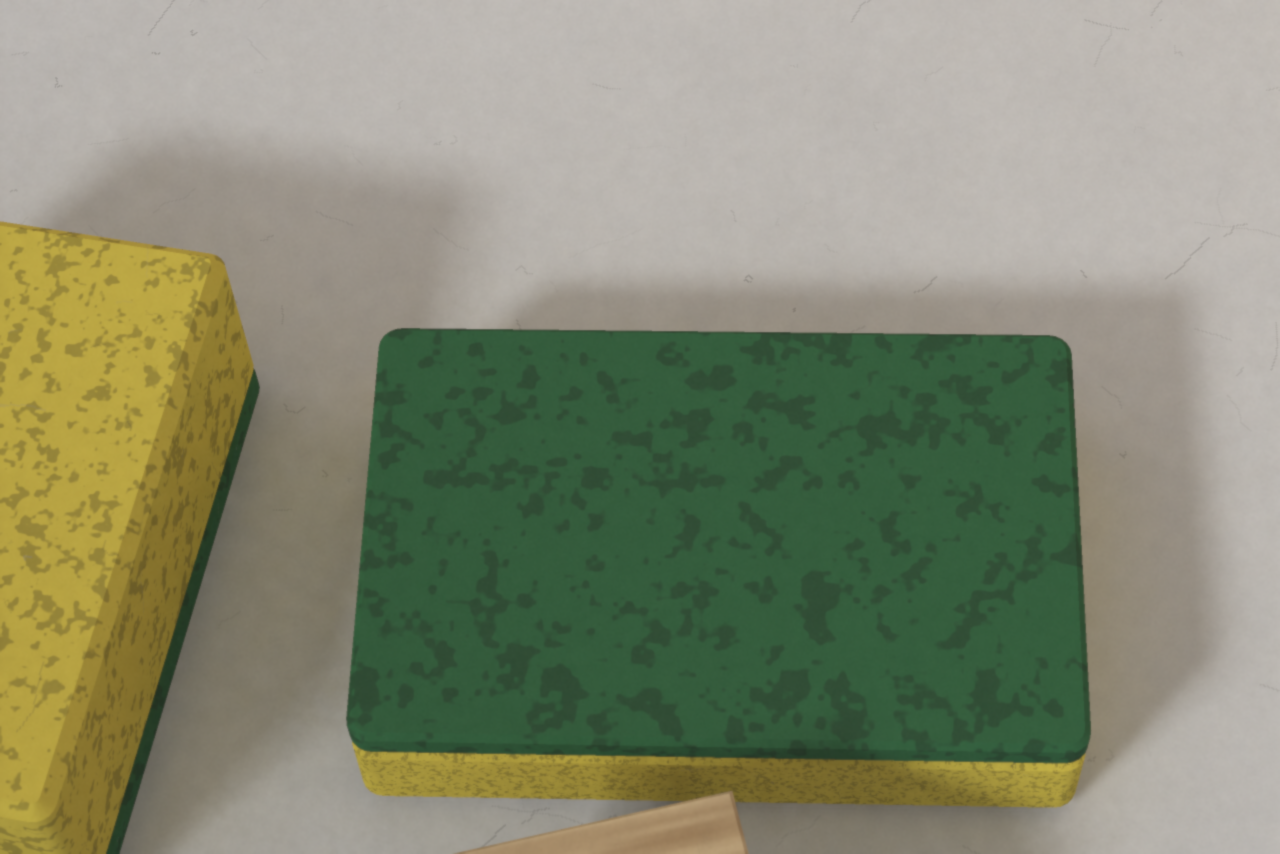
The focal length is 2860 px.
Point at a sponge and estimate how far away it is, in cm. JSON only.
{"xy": [722, 568], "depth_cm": 43.1}
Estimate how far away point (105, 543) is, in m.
0.418
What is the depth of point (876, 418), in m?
0.443
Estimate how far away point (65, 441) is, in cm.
42.7
